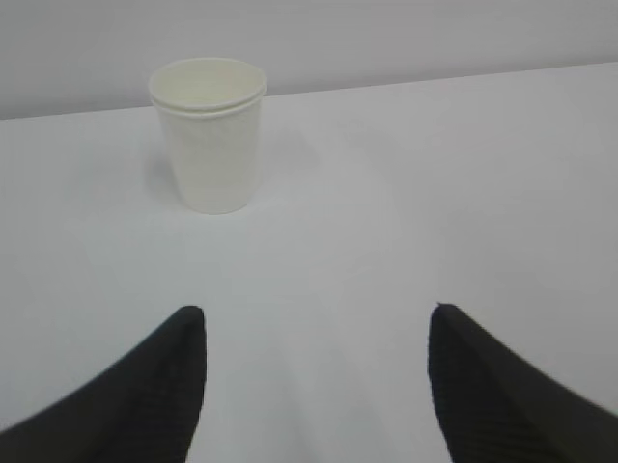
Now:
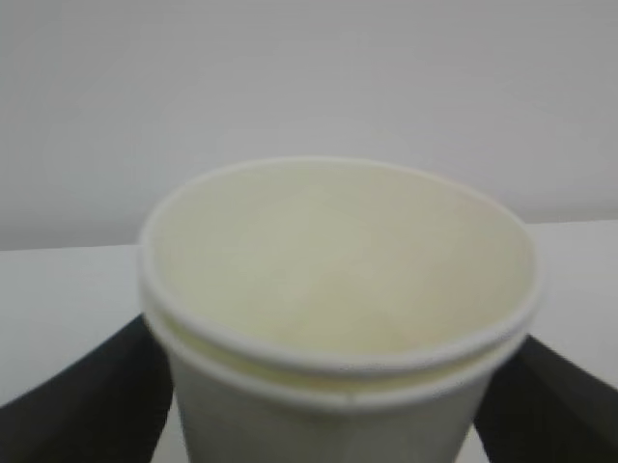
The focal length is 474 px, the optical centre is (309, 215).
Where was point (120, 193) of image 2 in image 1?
[117, 81]
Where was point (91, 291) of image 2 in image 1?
[116, 132]
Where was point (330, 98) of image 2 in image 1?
[232, 17]
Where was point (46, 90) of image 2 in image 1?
[71, 24]
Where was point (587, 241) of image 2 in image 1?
[391, 94]
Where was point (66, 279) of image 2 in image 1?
[101, 127]
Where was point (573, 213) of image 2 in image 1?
[394, 78]
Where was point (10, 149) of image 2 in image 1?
[54, 59]
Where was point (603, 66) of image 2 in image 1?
out of view
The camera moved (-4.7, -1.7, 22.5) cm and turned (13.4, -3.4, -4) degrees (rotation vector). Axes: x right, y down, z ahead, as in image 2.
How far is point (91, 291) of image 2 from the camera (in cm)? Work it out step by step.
In image 1: (116, 132)
Lens distortion: small
Corrected for the turn = (116, 132) rotated by (-13.4, 3.4, 4) degrees = (153, 232)
Disparity in x = 153 − 91 = 62 px
Pixels from centre = 153 − 309 = -156 px
Depth = (focal length × move right − pixels from centre × move ahead) ÷ disparity = (474 × (-4.7) − (-156) × 22.5) ÷ 62 = (-2227.8 − (-3510)) ÷ 62 = 1282.2 ÷ 62 = 20.7 cm
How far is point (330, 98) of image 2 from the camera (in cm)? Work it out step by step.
In image 1: (232, 17)
Lens distortion: small
Corrected for the turn = (232, 17) rotated by (-13.4, 3.4, 4) degrees = (274, 135)
Disparity in x = 274 − 330 = -56 px
Pixels from centre = 274 − 309 = -35 px
Depth = (focal length × move right − pixels from centre × move ahead) ÷ disparity = (474 × (-4.7) − (-35) × 22.5) ÷ (-56) = (-2227.8 − (-787.5)) ÷ (-56) = -1440.3 ÷ (-56) = 25.7 cm
